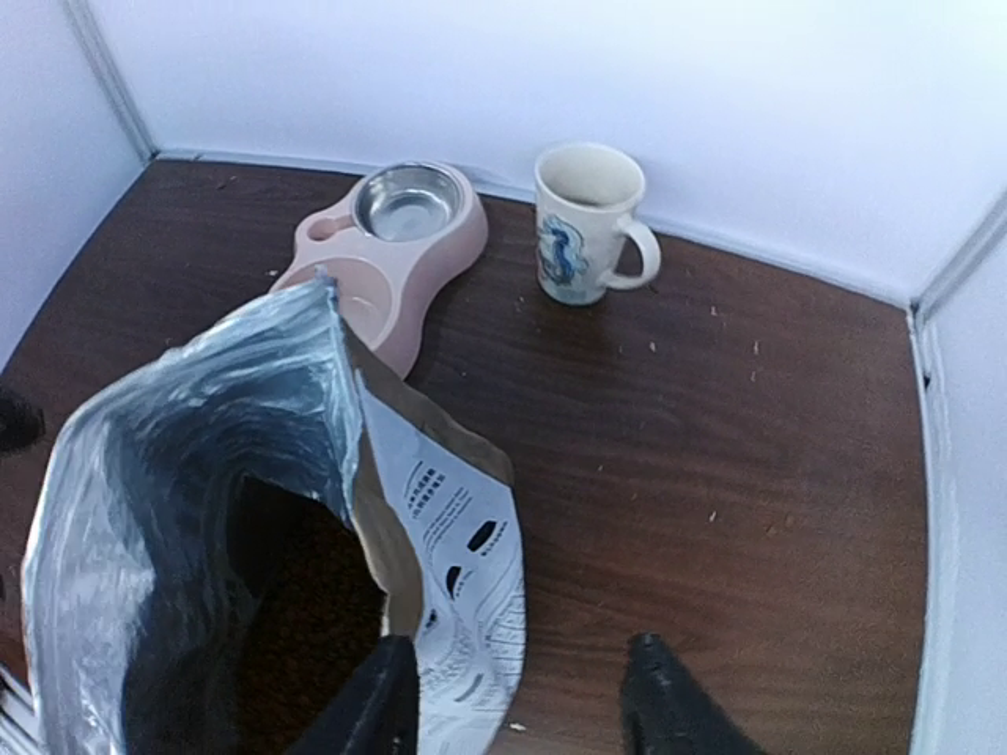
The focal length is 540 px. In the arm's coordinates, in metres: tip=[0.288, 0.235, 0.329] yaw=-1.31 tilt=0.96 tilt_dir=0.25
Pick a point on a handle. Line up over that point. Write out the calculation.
Handle: at (634, 228)
Where the gripper would land: (517, 663)
Offset right in the picture ≈ 0.099 m
Offset up in the picture ≈ 0.313 m
Picture right, in the arm's axes = (cos(yaw), sin(yaw)) = (cos(-1.31), sin(-1.31)) = (0.258, -0.966)
Picture up, in the arm's axes = (-sin(yaw), cos(yaw)) = (0.966, 0.258)
Move = offset right * picture right + offset up * picture up = 0.099 * (0.258, -0.966) + 0.313 * (0.966, 0.258) = (0.328, -0.015) m
Target = tip + move = (0.288, 0.235) + (0.328, -0.015) = (0.616, 0.220) m
Distance to move = sqrt(0.328^2 + (-0.015)^2) = 0.328 m
Lined up to begin with (within 0.02 m)? 0.328 >= 0.02, so no
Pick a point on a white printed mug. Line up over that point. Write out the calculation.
White printed mug: at (589, 184)
Where the gripper would land: (517, 663)
Offset right in the picture ≈ 0.071 m
Offset up in the picture ≈ 0.387 m
Picture right, in the arm's axes = (cos(yaw), sin(yaw)) = (cos(-1.31), sin(-1.31)) = (0.258, -0.966)
Picture up, in the arm's axes = (-sin(yaw), cos(yaw)) = (0.966, 0.258)
Move = offset right * picture right + offset up * picture up = 0.071 * (0.258, -0.966) + 0.387 * (0.966, 0.258) = (0.392, 0.031) m
Target = tip + move = (0.288, 0.235) + (0.392, 0.031) = (0.680, 0.266) m
Distance to move = sqrt(0.392^2 + 0.031^2) = 0.393 m
Lined up to begin with (within 0.02 m)? 0.393 >= 0.02, so no
